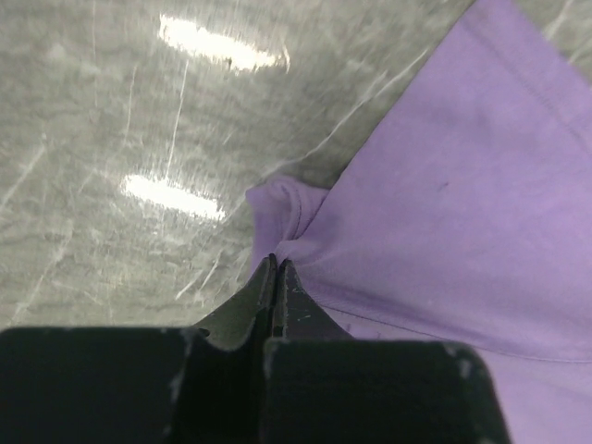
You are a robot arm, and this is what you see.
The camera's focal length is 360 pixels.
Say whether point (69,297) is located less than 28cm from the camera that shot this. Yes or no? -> Yes
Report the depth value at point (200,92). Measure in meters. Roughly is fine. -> 0.17m
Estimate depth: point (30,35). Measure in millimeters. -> 160mm
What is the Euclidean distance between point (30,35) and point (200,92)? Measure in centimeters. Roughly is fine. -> 8cm
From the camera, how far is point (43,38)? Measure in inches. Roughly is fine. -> 6in
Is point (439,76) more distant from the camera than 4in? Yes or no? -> Yes
